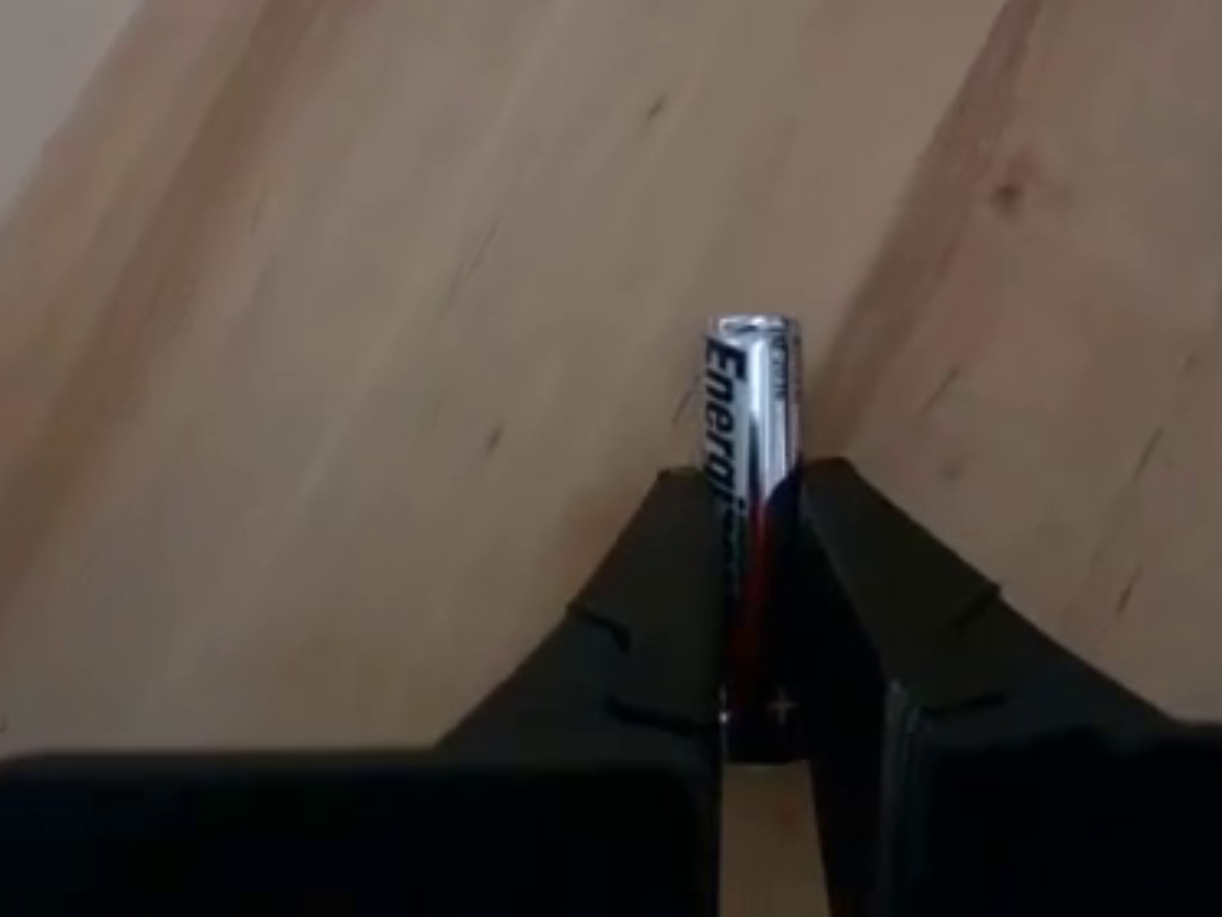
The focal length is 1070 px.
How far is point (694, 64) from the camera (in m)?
0.114
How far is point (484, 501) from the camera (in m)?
0.109
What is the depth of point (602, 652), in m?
0.067
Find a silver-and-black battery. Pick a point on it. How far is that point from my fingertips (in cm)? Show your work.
Where the fingertips would meet: at (723, 520), depth ≈ 11.0 cm
Silver-and-black battery: at (753, 343), depth ≈ 10.0 cm
Forward = object depth − fingertip depth = 10.0 − 11.0 = -1.0 cm
Right of the fingertips ≈ 0.2 cm
Down from the fingertips ≈ -1.8 cm
Total distance = √(forward² + right² + down²) = √((-1.0)² + 0.2² + (-1.8)²) = 2.1 cm
